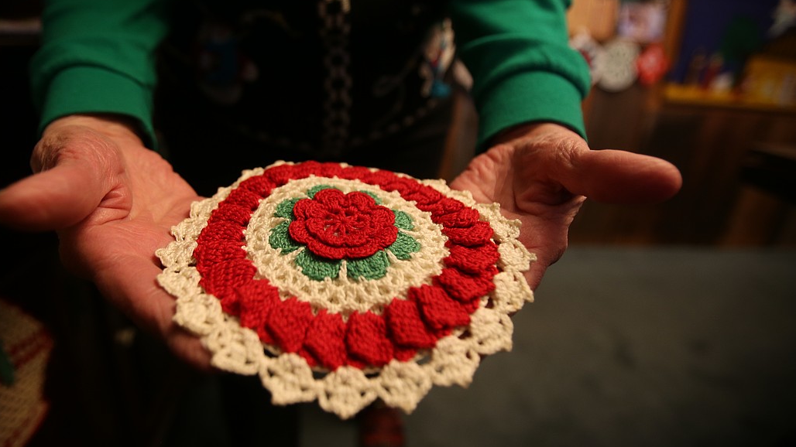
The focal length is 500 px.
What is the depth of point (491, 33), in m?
0.343
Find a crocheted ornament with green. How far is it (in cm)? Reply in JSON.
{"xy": [347, 283], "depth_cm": 26.7}
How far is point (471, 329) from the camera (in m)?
0.243
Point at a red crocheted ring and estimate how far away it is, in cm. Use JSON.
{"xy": [365, 262], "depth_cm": 27.5}
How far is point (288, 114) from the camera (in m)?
0.367
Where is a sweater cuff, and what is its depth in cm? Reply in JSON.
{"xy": [97, 98], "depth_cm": 31.0}
